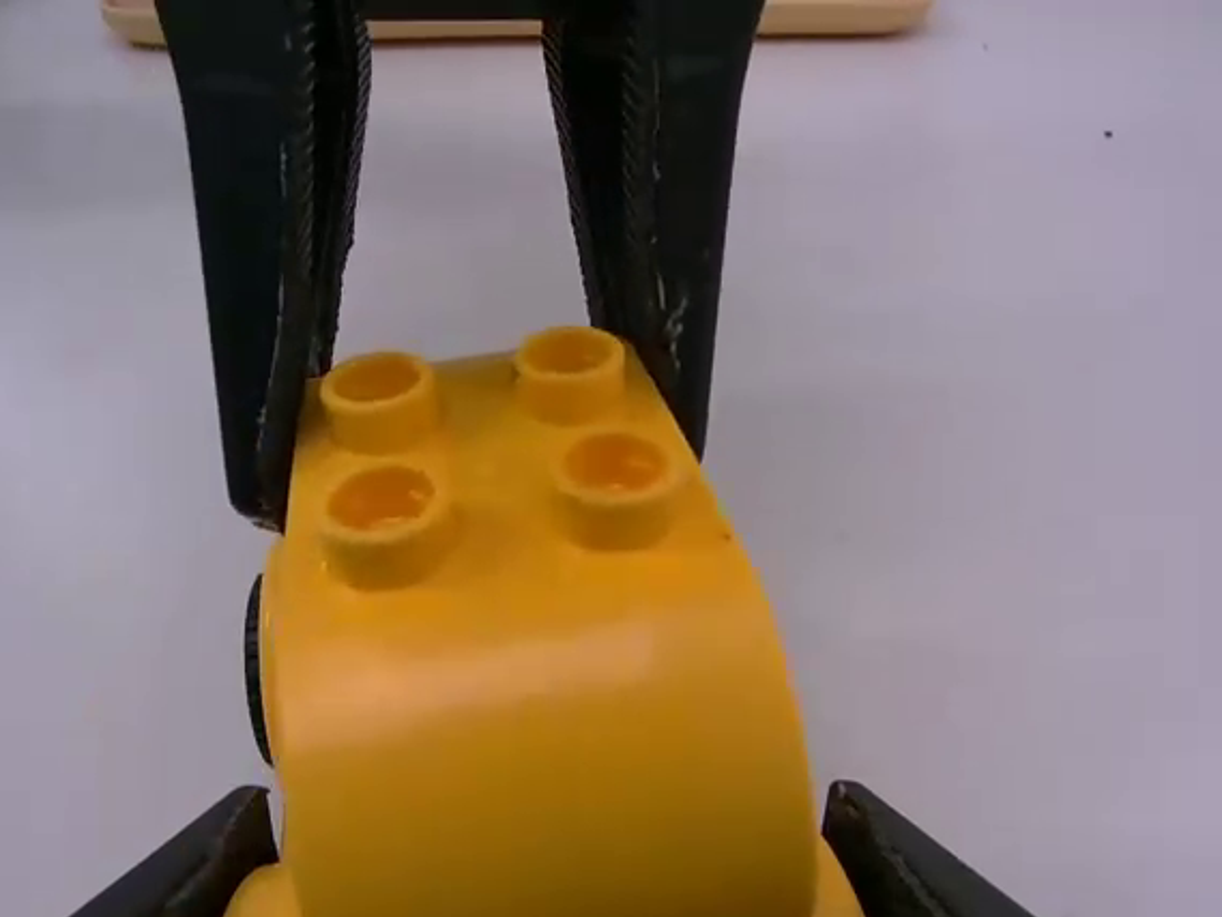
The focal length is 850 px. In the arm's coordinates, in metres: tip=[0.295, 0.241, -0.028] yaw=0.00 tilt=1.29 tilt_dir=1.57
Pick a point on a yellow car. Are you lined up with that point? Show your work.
Yellow car: pixel (522, 666)
Going straight down, the gripper lands at: (554, 834)
Error right in the image ≈ -0.002 m
Error up in the image ≈ -0.011 m (as if seen from straight overhead; perspective puts the point's pixel above the landing spot)
Image right, in the arm's axes = (cos(yaw), sin(yaw)) = (cos(0.00), sin(0.00)) = (1.000, 0.000)
Image up, in the arm's axes = (-sin(yaw), cos(yaw)) = (0.000, 1.000)
Move = error right * image right + error up * image up = -0.002 * (1.000, 0.000) + (-0.011) * (0.000, 1.000) = (-0.002, -0.011) m
New position = tip + move = (0.295, 0.241) + (-0.002, -0.011) = (0.293, 0.230) m
Distance to move = sqrt((-0.002)^2 + (-0.011)^2) = 0.011 m
Lined up (within 0.02 m)? 0.011 < 0.02, so yes
